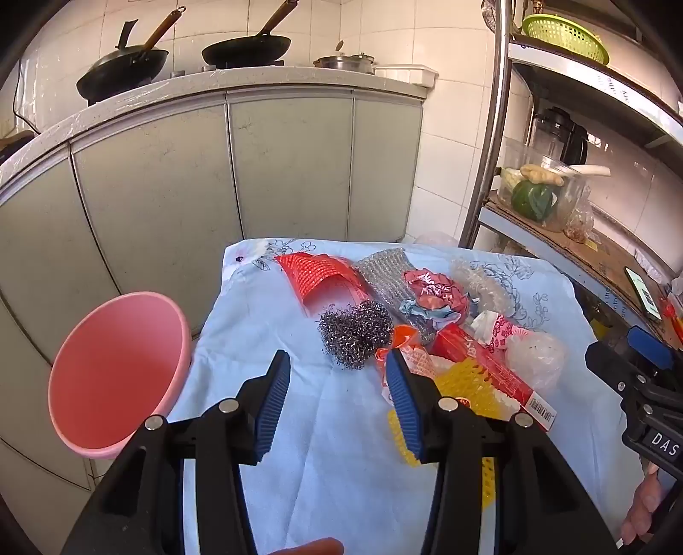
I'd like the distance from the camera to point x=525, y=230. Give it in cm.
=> Roughly 43.6cm.
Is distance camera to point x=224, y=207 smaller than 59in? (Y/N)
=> Y
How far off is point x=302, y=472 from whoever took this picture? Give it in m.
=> It's 0.158m away.
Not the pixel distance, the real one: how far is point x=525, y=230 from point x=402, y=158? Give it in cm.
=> About 66.2cm.
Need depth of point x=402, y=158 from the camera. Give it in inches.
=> It's roughly 37.1in from the lens.
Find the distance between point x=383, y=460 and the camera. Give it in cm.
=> Around 16.8cm.
